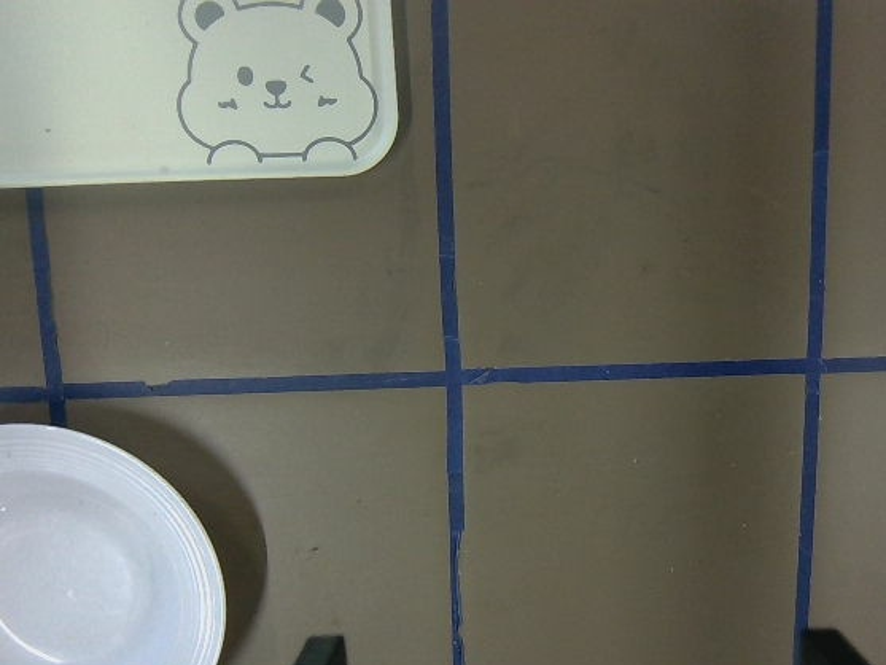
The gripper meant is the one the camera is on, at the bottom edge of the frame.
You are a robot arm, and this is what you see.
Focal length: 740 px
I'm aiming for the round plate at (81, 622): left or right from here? Going by the photo, left.
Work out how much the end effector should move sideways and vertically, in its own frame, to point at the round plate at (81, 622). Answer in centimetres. The sideways and vertical offset from the gripper's axis to the round plate at (81, 622) is 29.2 cm to the left and 13.3 cm down.
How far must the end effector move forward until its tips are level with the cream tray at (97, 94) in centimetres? Roughly 29.3 cm ahead of the tips.
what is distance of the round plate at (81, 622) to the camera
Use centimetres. 47.7 cm.
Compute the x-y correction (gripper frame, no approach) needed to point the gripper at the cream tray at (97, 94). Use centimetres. You'd go 25.5 cm to the left and 19.4 cm up.
